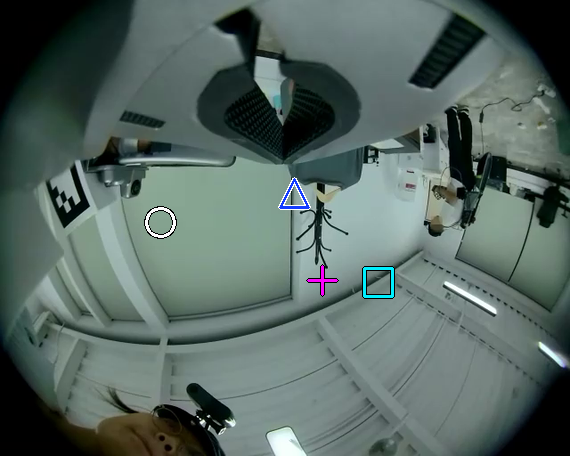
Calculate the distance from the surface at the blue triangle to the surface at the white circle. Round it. ~1.3 m
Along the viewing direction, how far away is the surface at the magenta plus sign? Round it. ~1.6 m
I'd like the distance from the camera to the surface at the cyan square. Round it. ~2.0 m
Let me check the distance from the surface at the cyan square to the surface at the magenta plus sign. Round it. ~1.3 m
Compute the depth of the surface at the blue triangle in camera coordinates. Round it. ~1.3 m
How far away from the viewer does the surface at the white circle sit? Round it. ~1.0 m
